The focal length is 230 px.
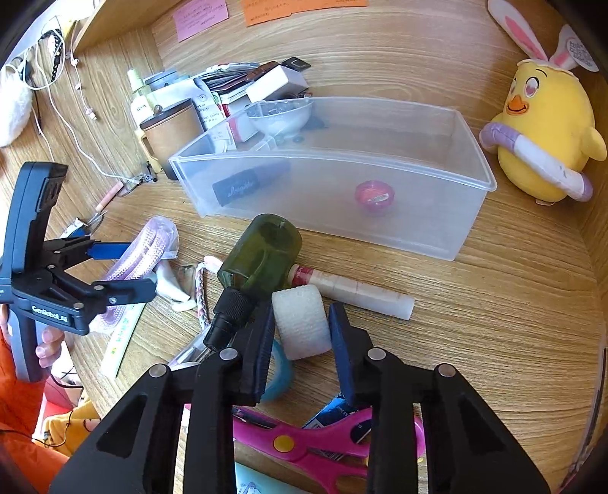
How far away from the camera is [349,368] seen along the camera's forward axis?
0.072 m

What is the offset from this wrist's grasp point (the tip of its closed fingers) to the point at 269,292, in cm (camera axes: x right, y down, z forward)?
(-1.9, -1.3, 0.6)

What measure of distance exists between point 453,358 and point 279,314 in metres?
0.107

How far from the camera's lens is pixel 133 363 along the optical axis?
138mm

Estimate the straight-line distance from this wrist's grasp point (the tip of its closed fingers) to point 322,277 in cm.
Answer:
3.0

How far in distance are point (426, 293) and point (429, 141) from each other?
0.602 ft

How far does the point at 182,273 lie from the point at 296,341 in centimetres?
12.0

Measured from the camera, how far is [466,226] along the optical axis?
12.2 cm

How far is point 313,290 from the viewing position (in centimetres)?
11.8

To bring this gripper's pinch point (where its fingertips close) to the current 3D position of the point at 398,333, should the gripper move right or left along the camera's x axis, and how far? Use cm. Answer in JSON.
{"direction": "right", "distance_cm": 5.8}

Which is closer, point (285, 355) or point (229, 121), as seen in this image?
point (285, 355)

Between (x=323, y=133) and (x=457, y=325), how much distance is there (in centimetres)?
26.0

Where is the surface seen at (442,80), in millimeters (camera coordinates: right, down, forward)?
(203, -246, 221)

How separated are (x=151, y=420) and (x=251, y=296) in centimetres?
9.4

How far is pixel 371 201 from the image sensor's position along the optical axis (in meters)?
0.144

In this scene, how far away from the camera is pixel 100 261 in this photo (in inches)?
9.32

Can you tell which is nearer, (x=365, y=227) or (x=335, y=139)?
(x=365, y=227)

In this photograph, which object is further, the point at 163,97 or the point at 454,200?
the point at 163,97

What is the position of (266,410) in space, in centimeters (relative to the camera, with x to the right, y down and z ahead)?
(-1.9, 9.0, 11.1)

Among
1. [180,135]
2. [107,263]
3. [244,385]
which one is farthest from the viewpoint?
[180,135]

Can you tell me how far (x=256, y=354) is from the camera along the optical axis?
78 millimetres

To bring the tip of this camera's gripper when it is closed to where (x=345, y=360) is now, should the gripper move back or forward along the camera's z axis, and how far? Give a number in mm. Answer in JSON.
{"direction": "back", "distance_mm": 51}

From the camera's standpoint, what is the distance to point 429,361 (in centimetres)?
11.1

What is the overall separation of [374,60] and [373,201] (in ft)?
0.910

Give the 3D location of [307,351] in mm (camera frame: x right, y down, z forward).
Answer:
(4, 49, 110)

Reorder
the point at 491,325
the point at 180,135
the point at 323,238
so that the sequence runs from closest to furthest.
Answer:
the point at 491,325 < the point at 323,238 < the point at 180,135

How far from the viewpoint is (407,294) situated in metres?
0.143
